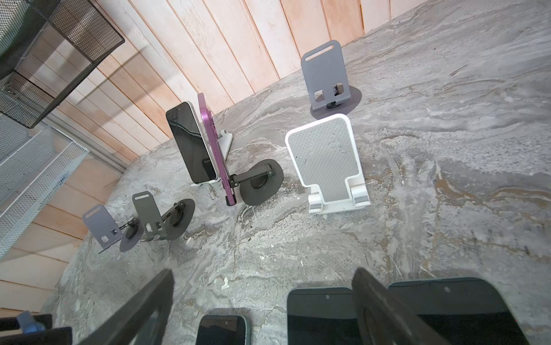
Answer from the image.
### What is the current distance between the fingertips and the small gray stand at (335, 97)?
10.9 in

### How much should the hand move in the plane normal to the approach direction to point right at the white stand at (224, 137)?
left by 3.3 in and down by 2.2 in

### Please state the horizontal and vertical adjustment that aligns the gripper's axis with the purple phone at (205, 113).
left by 2.3 in and up by 1.7 in

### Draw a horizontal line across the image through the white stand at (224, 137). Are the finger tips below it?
yes

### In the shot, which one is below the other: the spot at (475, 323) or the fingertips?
the spot at (475, 323)

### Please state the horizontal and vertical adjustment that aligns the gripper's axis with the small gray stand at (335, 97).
right by 4.6 in and up by 1.8 in

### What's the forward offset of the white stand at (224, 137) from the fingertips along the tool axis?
14.9 in

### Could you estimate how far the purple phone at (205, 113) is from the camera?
8.2 in

